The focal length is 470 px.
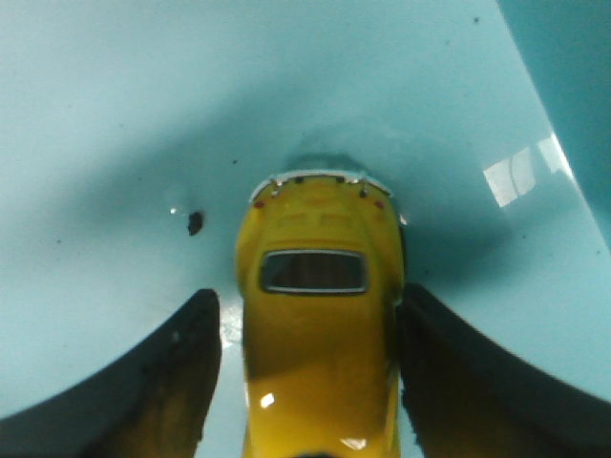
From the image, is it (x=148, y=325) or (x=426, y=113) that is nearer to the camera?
(x=148, y=325)

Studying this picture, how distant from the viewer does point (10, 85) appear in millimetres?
133

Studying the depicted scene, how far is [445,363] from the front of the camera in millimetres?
97

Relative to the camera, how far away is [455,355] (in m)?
0.09

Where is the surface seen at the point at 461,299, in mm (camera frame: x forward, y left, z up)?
(145, -48, -27)

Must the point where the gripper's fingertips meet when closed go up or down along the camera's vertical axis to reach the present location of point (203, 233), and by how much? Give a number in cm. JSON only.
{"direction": "up", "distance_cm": 2.6}

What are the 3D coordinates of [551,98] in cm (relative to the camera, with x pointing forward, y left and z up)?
(13.2, -6.8, 3.1)

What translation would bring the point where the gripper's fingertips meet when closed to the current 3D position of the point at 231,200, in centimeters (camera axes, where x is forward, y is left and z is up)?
(2.3, 2.2, 3.6)

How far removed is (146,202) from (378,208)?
68 mm

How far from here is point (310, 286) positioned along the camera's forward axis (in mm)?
106

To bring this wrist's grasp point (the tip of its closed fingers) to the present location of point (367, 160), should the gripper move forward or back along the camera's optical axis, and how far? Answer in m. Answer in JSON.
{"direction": "forward", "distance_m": 0.020}

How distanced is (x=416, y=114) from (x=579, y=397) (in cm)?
8.5

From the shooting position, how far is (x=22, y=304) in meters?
0.14

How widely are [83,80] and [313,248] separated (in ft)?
0.27

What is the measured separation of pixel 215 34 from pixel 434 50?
2.40 inches

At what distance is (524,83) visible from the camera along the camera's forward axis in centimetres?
13.4

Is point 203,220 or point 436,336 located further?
point 203,220

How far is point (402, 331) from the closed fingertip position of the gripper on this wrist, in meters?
0.03

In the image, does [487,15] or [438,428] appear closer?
[438,428]

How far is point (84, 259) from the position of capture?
0.14 meters

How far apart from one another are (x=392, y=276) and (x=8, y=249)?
113 mm

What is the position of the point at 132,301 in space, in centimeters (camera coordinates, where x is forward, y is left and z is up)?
(14.5, 5.3, -2.8)

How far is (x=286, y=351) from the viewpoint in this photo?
0.343 feet

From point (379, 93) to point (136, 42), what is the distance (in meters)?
0.07

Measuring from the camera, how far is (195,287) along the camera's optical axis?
0.14 metres
